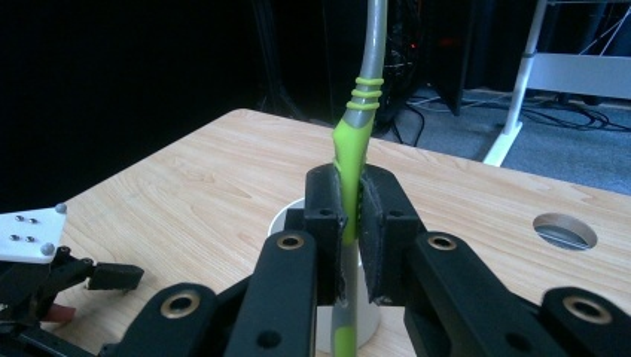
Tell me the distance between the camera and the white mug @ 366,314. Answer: 0.22 m
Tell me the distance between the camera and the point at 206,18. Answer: 1.27 m
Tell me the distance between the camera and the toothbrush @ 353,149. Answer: 0.09 m
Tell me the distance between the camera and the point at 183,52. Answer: 1.21 m
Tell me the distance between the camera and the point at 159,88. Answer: 1.16 m
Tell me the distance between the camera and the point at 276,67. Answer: 1.57 m
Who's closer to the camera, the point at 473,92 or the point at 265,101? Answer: the point at 265,101
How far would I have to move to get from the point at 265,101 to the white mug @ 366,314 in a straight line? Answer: 1.51 m
